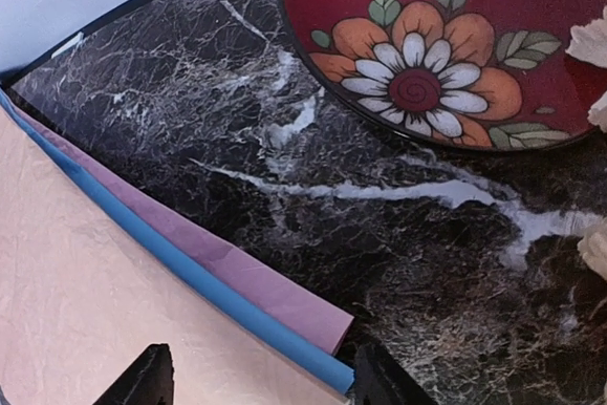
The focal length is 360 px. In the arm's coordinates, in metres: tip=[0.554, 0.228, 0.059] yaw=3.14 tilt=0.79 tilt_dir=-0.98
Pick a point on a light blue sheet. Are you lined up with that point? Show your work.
Light blue sheet: pixel (320, 363)
Spot straight below the gripper: (301, 341)
Offset right in the image: about 0.008 m
Offset up in the image: about -0.006 m
Image right, in the arm's axes = (cos(yaw), sin(yaw)) = (cos(3.14), sin(3.14)) = (-1.000, 0.002)
Image up, in the arm's axes = (-sin(yaw), cos(yaw)) = (-0.002, -1.000)
Move = offset right * image right + offset up * image up = 0.008 * (-1.000, 0.002) + (-0.006) * (-0.002, -1.000) = (-0.008, 0.006) m
New position = tip + move = (0.554, 0.228) + (-0.008, 0.006) = (0.546, 0.234) m
Distance to move = sqrt((-0.008)^2 + 0.006^2) = 0.010 m
Lined up (within 0.02 m)? 0.010 < 0.02, so yes
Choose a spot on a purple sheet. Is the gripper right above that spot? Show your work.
Purple sheet: pixel (322, 323)
Spot straight below the gripper: (301, 341)
Offset right in the image: about 0.004 m
Offset up in the image: about 0.005 m
Image right, in the arm's axes = (cos(yaw), sin(yaw)) = (cos(3.14), sin(3.14)) = (-1.000, 0.002)
Image up, in the arm's axes = (-sin(yaw), cos(yaw)) = (-0.002, -1.000)
Move = offset right * image right + offset up * image up = 0.004 * (-1.000, 0.002) + 0.005 * (-0.002, -1.000) = (-0.004, -0.005) m
New position = tip + move = (0.554, 0.228) + (-0.004, -0.005) = (0.550, 0.223) m
Distance to move = sqrt((-0.004)^2 + (-0.005)^2) = 0.006 m
Lined up (within 0.02 m)? 0.006 < 0.02, so yes
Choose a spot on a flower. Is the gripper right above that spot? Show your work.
Flower: pixel (420, 75)
Spot straight below the gripper: (301, 341)
Offset right in the image: about 0.046 m
Offset up in the image: about 0.091 m
Image right, in the arm's axes = (cos(yaw), sin(yaw)) = (cos(3.14), sin(3.14)) = (-1.000, 0.002)
Image up, in the arm's axes = (-sin(yaw), cos(yaw)) = (-0.002, -1.000)
Move = offset right * image right + offset up * image up = 0.046 * (-1.000, 0.002) + 0.091 * (-0.002, -1.000) = (-0.046, -0.091) m
New position = tip + move = (0.554, 0.228) + (-0.046, -0.091) = (0.508, 0.137) m
Distance to move = sqrt((-0.046)^2 + (-0.091)^2) = 0.102 m
Lined up (within 0.02 m)? 0.102 >= 0.02, so no
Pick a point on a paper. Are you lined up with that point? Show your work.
Paper: pixel (59, 294)
Spot straight below the gripper: (301, 341)
Offset right in the image: about -0.159 m
Offset up in the image: about 0.001 m
Image right, in the arm's axes = (cos(yaw), sin(yaw)) = (cos(3.14), sin(3.14)) = (-1.000, 0.002)
Image up, in the arm's axes = (-sin(yaw), cos(yaw)) = (-0.002, -1.000)
Move = offset right * image right + offset up * image up = -0.159 * (-1.000, 0.002) + 0.001 * (-0.002, -1.000) = (0.159, -0.001) m
New position = tip + move = (0.554, 0.228) + (0.159, -0.001) = (0.713, 0.227) m
Distance to move = sqrt(0.159^2 + (-0.001)^2) = 0.159 m
Lined up (within 0.02 m)? 0.159 >= 0.02, so no
